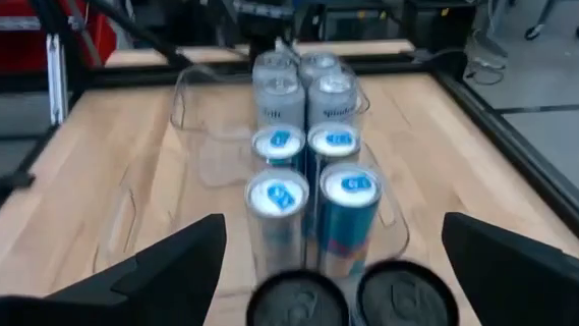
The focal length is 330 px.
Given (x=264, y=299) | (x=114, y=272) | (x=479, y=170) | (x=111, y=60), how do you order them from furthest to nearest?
(x=111, y=60), (x=479, y=170), (x=264, y=299), (x=114, y=272)

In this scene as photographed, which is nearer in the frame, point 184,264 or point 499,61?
point 184,264

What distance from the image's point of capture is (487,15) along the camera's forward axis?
343.6 cm

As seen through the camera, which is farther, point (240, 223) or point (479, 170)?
point (479, 170)

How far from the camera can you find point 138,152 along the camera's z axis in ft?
1.728

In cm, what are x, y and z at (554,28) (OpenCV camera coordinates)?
(317.0, -161.7, 380.6)

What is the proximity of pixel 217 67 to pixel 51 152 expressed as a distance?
0.363 metres

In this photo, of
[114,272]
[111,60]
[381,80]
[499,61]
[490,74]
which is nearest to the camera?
[114,272]

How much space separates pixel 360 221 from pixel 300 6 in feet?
1.102

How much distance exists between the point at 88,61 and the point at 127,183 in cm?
35.7

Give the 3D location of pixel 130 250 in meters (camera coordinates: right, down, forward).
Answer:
(-0.184, 0.101, 0.387)

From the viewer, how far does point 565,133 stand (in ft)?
7.430

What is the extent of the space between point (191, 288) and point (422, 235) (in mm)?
373

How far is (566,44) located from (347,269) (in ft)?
15.047

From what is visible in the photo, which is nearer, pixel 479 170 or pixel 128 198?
pixel 128 198

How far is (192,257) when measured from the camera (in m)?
0.082

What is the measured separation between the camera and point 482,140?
549 mm

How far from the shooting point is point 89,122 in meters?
0.590

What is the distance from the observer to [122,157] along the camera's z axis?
51.6cm

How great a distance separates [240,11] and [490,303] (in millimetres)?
487

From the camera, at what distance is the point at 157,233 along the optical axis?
405 mm

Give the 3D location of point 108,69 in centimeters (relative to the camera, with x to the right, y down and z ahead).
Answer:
(-37.8, -19.5, 70.3)

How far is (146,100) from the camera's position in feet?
2.124
